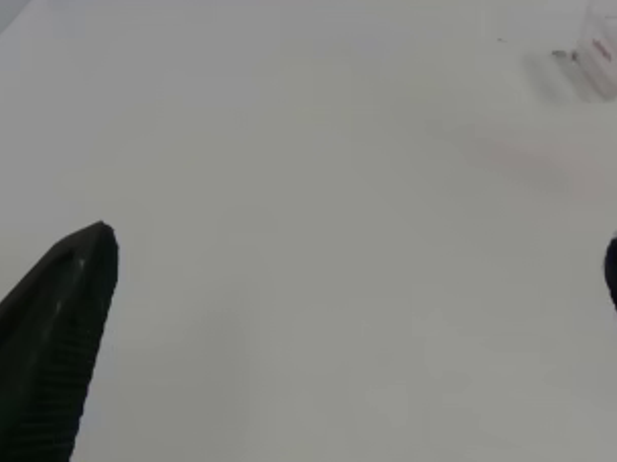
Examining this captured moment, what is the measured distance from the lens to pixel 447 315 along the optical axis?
11.90 inches

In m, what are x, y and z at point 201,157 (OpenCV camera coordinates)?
(-0.065, -0.045, 0.406)

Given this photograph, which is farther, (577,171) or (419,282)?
(577,171)

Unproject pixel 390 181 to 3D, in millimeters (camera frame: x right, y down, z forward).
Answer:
(48, -28, 384)

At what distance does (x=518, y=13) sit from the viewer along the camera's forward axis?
0.573 metres

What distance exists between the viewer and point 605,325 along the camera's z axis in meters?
0.297

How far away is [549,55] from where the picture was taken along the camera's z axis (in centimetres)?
50.6

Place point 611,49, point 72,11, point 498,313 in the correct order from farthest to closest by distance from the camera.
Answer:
point 72,11 > point 611,49 > point 498,313

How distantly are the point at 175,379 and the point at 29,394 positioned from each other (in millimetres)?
201

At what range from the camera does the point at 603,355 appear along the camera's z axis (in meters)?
0.283

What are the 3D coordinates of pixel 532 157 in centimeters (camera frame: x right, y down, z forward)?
(13.6, -4.4, 40.3)

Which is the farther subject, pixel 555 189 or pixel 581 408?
pixel 555 189

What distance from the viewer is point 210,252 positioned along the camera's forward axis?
33.8 cm

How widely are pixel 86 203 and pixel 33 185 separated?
41 mm

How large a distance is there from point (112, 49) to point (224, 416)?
1.203 ft

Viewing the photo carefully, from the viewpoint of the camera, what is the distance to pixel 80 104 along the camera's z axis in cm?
46.1

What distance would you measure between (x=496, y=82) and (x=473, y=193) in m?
0.138

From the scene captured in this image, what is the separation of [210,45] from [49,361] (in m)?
0.478

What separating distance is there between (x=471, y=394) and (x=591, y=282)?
0.096 meters

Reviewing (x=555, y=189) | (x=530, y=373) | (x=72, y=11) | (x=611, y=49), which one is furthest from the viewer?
(x=72, y=11)

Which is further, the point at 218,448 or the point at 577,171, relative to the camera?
the point at 577,171

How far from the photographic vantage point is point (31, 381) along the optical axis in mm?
80

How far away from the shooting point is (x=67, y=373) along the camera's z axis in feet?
0.301
